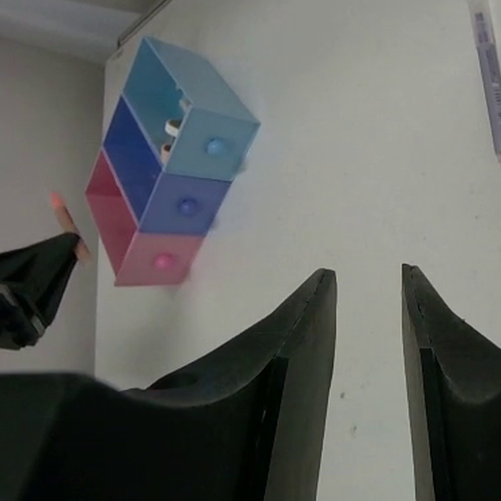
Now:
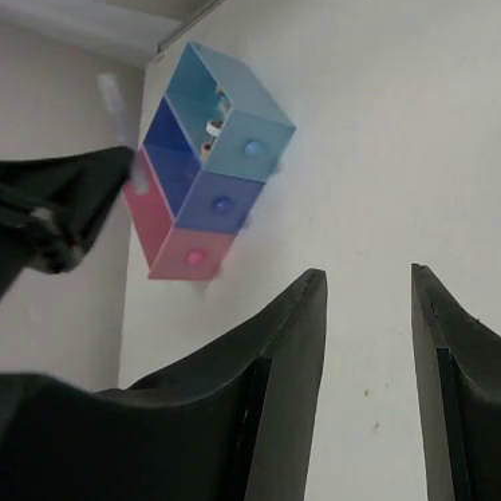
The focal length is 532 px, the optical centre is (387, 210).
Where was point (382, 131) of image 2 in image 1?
[347, 125]
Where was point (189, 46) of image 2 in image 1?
[145, 42]
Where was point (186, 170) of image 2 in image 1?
[149, 172]
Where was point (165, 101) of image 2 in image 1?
[123, 100]
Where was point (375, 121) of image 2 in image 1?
[340, 114]
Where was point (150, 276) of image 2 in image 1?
[117, 283]
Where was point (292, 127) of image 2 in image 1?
[256, 123]
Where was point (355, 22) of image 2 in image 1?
[316, 11]
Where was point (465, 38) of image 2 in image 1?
[428, 25]
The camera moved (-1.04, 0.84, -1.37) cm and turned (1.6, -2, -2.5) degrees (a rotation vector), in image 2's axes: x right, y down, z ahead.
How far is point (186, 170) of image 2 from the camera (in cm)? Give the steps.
Same point in image 1: (149, 172)
Lens distortion: small
Without the rotation = (149, 172) rotated by (-1.6, 2, 2.5) degrees = (173, 178)
Disparity in x = 173 − 186 = -13 px
Pixels from centre = 173 − 387 = -214 px
Depth = (focal length × move right − pixels from centre × move ahead) ÷ disparity = (532 × (-1.04) − (-214) × (-1.37)) ÷ (-13) = (-553.28 − 293.18) ÷ (-13) = -846.46 ÷ (-13) = 65.1 cm
